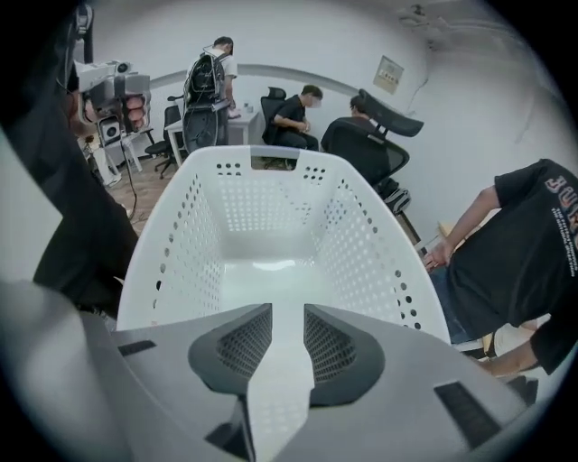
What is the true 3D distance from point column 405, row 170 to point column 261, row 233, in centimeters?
As the crow flies, point column 405, row 170 to point column 261, row 233 is 291.7 centimeters.

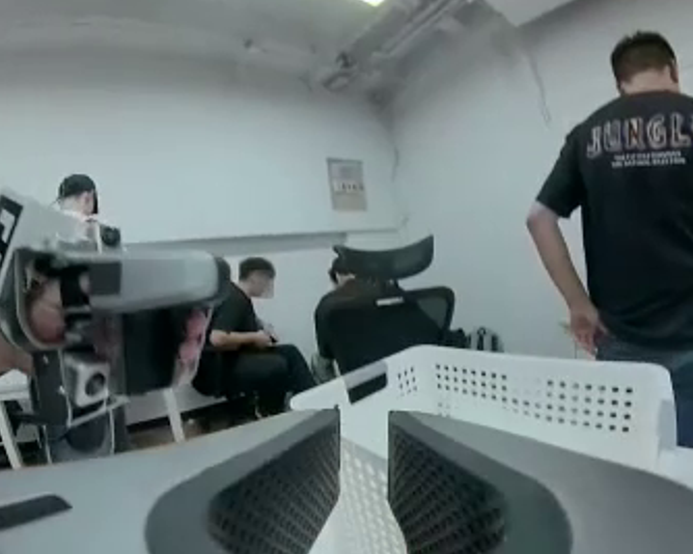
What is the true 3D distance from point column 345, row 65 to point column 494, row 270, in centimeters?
As the crow flies, point column 345, row 65 to point column 494, row 270 is 232.6 centimeters.

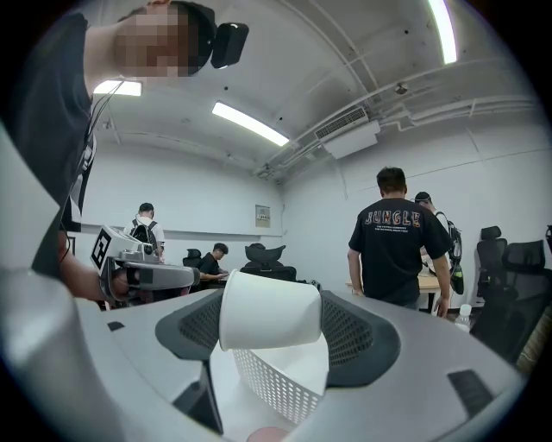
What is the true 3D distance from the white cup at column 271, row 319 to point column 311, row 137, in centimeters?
As the crow flies, the white cup at column 271, row 319 to point column 311, row 137 is 305.4 centimeters.

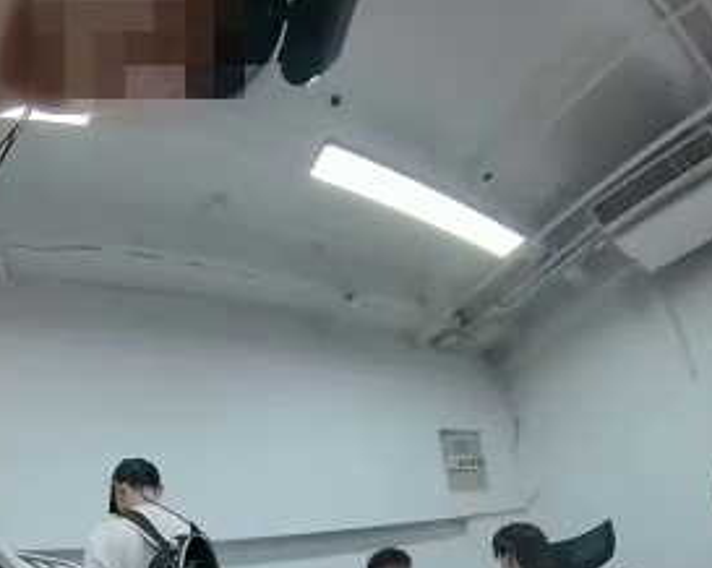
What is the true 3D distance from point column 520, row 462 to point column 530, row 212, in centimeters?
As the crow flies, point column 520, row 462 to point column 530, row 212 is 226.0 centimeters.

